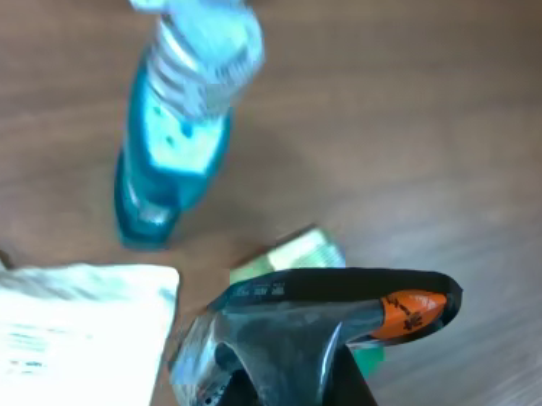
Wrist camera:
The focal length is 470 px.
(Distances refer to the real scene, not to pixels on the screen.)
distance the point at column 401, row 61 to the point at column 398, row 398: 27.5 cm
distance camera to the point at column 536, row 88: 45.8 cm
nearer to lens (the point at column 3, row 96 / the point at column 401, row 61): the point at column 3, row 96
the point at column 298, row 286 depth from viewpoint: 9.9 cm
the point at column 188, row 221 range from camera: 30.4 cm
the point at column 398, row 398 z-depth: 31.8 cm
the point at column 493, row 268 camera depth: 37.7 cm
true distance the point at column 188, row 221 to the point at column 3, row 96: 13.2 cm
